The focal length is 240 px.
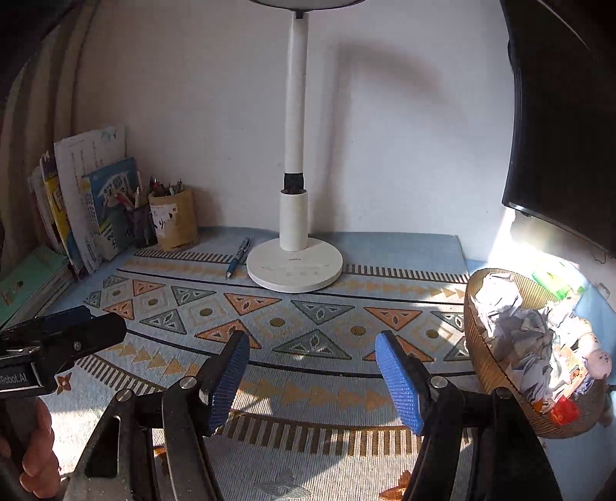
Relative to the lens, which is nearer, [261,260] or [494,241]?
[261,260]

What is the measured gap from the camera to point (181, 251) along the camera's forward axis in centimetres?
43.2

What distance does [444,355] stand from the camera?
24.2cm

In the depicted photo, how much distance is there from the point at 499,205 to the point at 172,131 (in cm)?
71.1

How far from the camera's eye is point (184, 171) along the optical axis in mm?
424

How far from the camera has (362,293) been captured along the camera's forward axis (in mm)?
342

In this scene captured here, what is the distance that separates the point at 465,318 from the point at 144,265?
52.7 cm

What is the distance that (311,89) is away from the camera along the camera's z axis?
0.32 meters

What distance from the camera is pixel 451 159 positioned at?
1.140ft

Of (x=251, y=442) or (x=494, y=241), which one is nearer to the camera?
(x=251, y=442)

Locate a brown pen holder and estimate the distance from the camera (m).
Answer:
(173, 222), 0.395 m

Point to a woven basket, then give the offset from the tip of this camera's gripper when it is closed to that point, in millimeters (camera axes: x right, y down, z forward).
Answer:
(497, 370), offset (146, 40, 3)

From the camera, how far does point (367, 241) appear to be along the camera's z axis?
44.6 cm

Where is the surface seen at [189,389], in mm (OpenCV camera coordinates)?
(-42, 40, 68)

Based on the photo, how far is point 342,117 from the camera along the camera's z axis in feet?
1.12

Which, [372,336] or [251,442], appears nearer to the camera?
[251,442]

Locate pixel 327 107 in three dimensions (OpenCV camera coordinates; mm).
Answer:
(29, -285, 335)

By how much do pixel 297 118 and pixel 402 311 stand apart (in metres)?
0.31

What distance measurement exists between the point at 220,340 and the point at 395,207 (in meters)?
0.37

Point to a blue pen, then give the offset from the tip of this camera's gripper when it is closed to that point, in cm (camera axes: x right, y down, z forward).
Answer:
(239, 257), offset (-12.6, -6.4, 27.2)

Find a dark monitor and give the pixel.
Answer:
(562, 135)
